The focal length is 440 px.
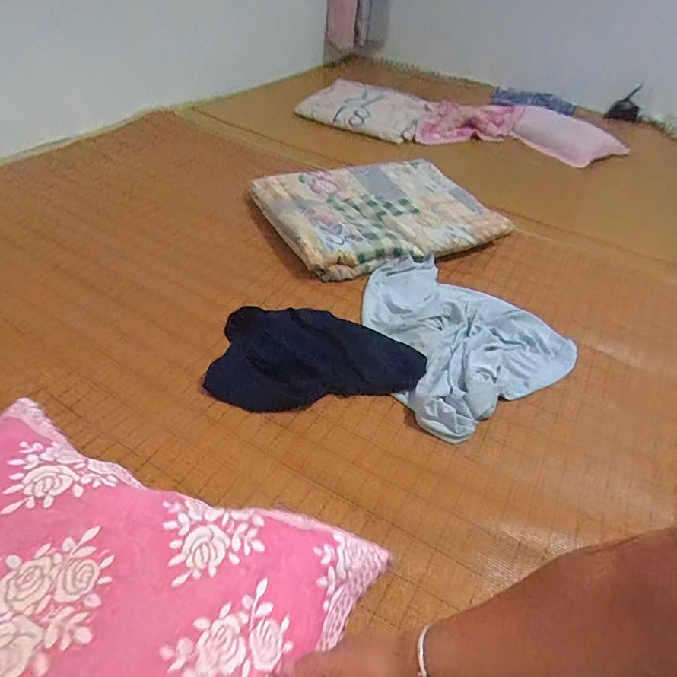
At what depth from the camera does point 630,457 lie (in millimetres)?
726

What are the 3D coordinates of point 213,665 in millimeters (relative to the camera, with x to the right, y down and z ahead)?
(-114, 297, 404)

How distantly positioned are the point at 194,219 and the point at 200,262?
0.249 meters

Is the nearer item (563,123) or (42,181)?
(42,181)

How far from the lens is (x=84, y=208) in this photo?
45.94 inches

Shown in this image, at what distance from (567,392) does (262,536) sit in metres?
0.584

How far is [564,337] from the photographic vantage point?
2.987 ft

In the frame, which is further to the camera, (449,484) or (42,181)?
(42,181)

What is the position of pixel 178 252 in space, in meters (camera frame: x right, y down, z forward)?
(-0.386, -0.208, 1.071)

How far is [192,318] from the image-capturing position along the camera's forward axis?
0.901 m

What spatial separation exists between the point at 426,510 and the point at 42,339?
0.737 metres

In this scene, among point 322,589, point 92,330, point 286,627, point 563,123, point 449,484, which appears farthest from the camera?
point 563,123

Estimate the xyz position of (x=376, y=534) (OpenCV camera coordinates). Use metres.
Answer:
(0.052, 0.265, 0.602)

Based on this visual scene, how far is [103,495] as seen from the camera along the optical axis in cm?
52.5

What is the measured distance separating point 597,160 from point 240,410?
1651 millimetres

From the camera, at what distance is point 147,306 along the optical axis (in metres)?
0.921

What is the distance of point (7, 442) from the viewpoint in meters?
0.561

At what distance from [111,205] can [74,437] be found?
2.421ft

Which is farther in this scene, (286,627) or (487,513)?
(487,513)

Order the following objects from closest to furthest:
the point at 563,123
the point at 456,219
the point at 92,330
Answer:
the point at 92,330 → the point at 456,219 → the point at 563,123

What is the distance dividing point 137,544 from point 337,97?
1.791 metres

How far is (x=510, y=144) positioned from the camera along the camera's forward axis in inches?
68.70

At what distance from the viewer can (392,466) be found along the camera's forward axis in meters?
0.679
